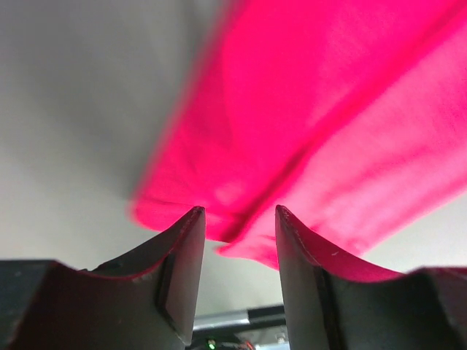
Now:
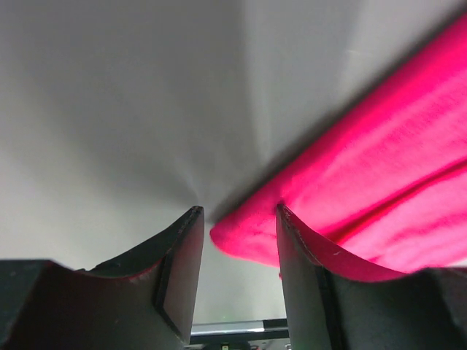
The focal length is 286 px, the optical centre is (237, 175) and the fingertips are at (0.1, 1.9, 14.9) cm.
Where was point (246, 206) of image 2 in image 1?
[152, 173]
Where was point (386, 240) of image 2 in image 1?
[318, 202]
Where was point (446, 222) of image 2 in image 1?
[371, 173]
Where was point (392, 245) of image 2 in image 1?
[327, 207]
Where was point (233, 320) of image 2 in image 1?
[214, 312]
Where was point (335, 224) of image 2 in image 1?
[250, 193]
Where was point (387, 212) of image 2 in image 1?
[302, 169]
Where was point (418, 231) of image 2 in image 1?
[346, 188]
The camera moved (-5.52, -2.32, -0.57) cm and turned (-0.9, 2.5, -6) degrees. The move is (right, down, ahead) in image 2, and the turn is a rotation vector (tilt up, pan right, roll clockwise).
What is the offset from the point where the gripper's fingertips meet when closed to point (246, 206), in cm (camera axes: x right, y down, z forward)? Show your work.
Match in image 1: (152, 173)
Lens distortion: small
Without the rotation = (152, 173) rotated by (0.9, -2.5, 6) degrees = (139, 159)
Parallax in x = 139 - 246 = -107 px
Pixels from centre = 139 - 237 = -98 px
Depth = (focal length * move right - pixels from centre * move ahead) / parallax = (286 * (-5.52) - (-98) * (-0.57)) / (-107) = (-1578.72 - 55.86) / (-107) = -1634.58 / (-107) = 15.3 cm
Right of the camera = (x - centre x) * depth / focal length = (246 - 237) * 15.3 / 286 = 0.5 cm
Down from the camera = (y - centre y) * depth / focal length = (206 - 175) * 15.3 / 286 = 1.7 cm
Offset = (right, down, depth) - fingertips = (0.5, 1.7, 15.3) - (0.1, 1.9, 14.9) = (0.4, -0.2, 0.4) cm
Between the fingers? yes
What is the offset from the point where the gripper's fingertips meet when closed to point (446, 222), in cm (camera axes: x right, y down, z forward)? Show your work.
Match in image 1: (371, 173)
Lens distortion: small
Without the rotation = (371, 173) rotated by (0.9, -2.5, 6) degrees = (356, 182)
Parallax in x = 356 - 446 = -90 px
Pixels from centre = 356 - 237 = 119 px
Depth = (focal length * move right - pixels from centre * move ahead) / parallax = (286 * (-5.52) - 119 * (-0.57)) / (-90) = (-1578.72 - (-67.83)) / (-90) = -1510.89 / (-90) = 16.8 cm
Right of the camera ≈ 12.5 cm
Down from the camera ≈ 2.8 cm
Offset = (right, down, depth) - fingertips = (12.5, 2.8, 16.8) - (0.1, 1.9, 14.9) = (12.4, 0.9, 1.9) cm
Between the fingers? no
